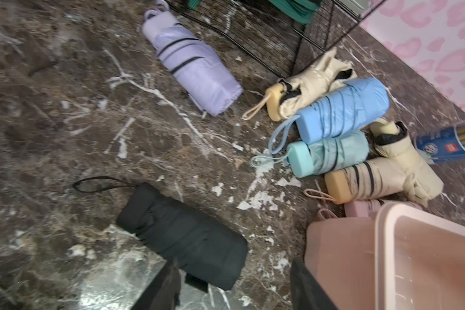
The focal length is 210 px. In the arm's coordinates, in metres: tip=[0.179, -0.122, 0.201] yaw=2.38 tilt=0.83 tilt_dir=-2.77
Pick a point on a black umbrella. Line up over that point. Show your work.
Black umbrella: pixel (184, 233)
Where the gripper would land: (175, 234)
Offset right in the image ≈ 0.011 m
Offset up in the image ≈ 0.000 m
Image right, in the arm's axes = (cos(yaw), sin(yaw)) = (cos(2.38), sin(2.38)) = (-0.724, 0.690)
Image up, in the arm's axes = (-sin(yaw), cos(yaw)) = (-0.690, -0.724)
Move = offset right × image right + offset up × image up = 0.011 × (-0.724, 0.690) + 0.000 × (-0.690, -0.724) = (-0.008, 0.008) m
New position = tip + move = (0.179, -0.122) + (-0.008, 0.008) = (0.171, -0.114) m
Length of the move = √((-0.008)² + 0.008²) = 0.011 m
Already lined up (within 0.02 m)? 0.011 < 0.02, so yes
